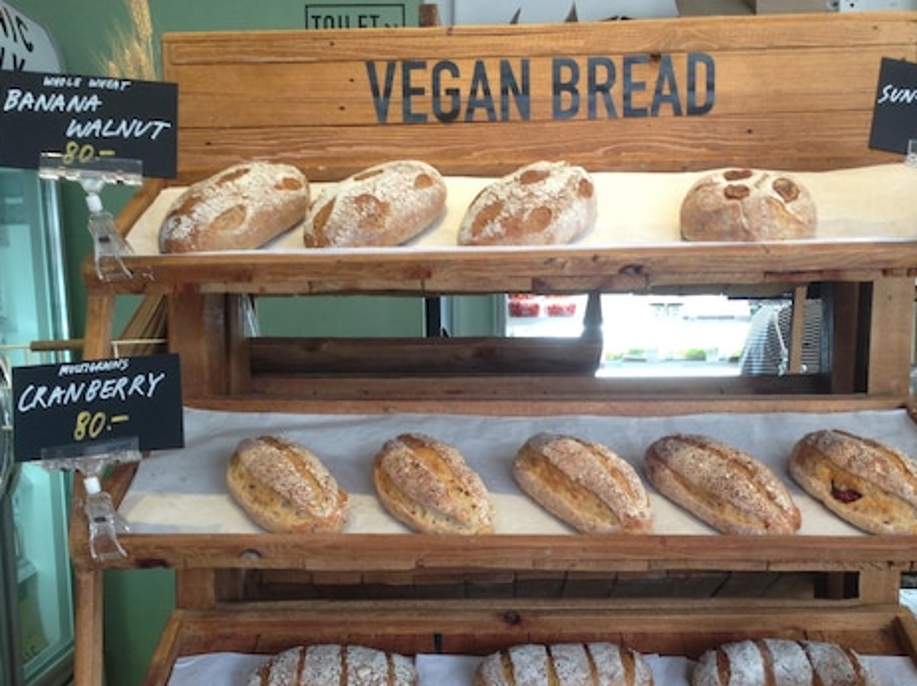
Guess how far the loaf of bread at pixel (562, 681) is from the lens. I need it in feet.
4.4 feet
